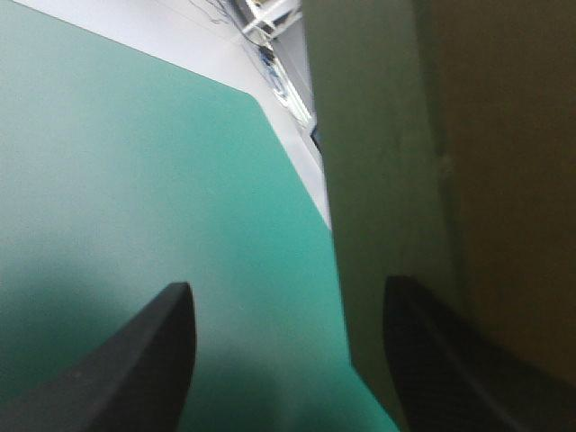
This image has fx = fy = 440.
Pixel (143, 76) has a depth from the camera of 571 millimetres.
Straight-line distance, pixel (244, 413) to pixel (169, 306): 339 millimetres.
For pixel (42, 361) versus pixel (459, 333), closer to the camera is pixel (459, 333).
The segment joining pixel (61, 95) and pixel (42, 361) has a length of 251 millimetres.
The range from the camera to pixel (61, 95) is 421 millimetres.
Of pixel (244, 413) and pixel (180, 306), the camera is farther from pixel (244, 413).
The image puts pixel (169, 306) at a depth of 101 millimetres.
